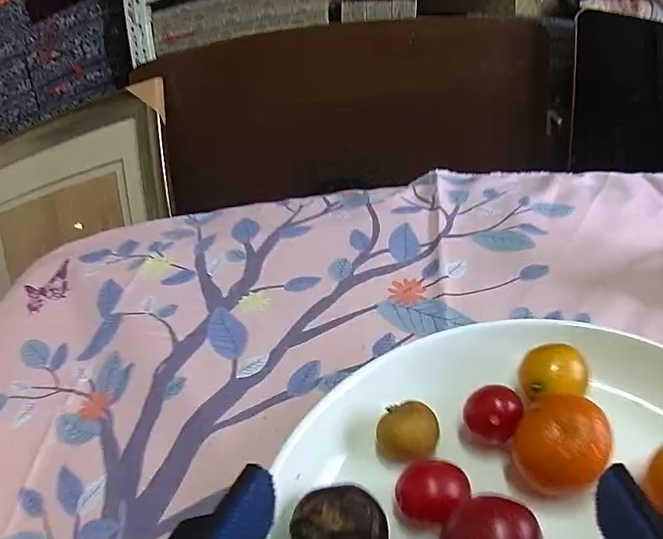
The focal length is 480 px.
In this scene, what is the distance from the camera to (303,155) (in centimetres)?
101.5

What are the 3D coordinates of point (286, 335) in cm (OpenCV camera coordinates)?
(-3.0, 4.2, 30.8)

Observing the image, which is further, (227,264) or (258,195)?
(258,195)

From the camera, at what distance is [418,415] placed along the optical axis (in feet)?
0.670

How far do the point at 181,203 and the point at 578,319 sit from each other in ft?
3.076

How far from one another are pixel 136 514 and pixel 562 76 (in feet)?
3.493

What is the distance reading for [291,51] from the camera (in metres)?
0.928

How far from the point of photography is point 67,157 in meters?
0.969

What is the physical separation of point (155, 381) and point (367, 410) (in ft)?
0.484

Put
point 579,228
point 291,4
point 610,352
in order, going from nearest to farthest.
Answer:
1. point 610,352
2. point 579,228
3. point 291,4

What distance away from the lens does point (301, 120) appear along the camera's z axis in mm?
984

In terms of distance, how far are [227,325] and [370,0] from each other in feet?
2.915

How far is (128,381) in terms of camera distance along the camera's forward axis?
0.959ft

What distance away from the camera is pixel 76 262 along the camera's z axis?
446 millimetres

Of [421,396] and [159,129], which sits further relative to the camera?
[159,129]

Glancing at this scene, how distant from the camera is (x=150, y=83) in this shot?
0.921 metres

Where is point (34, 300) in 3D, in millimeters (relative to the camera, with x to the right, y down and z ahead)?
(-300, 17, 411)
